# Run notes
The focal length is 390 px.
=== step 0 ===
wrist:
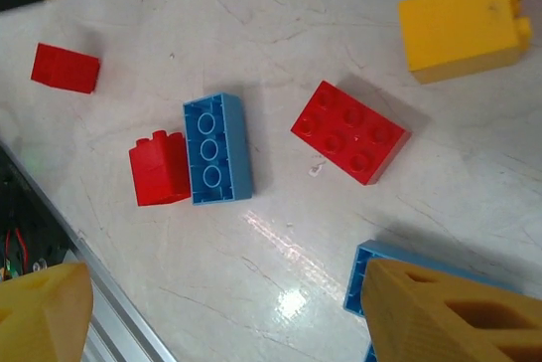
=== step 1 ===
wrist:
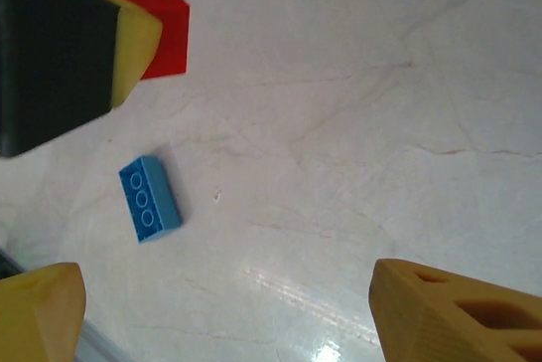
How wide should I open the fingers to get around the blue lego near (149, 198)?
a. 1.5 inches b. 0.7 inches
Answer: a
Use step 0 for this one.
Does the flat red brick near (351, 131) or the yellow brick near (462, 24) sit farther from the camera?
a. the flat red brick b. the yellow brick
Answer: a
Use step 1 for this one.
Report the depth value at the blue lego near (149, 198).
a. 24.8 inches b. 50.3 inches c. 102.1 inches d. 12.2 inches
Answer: d
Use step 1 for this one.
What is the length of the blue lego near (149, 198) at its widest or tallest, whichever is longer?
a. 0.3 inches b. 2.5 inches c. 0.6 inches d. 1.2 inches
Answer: b
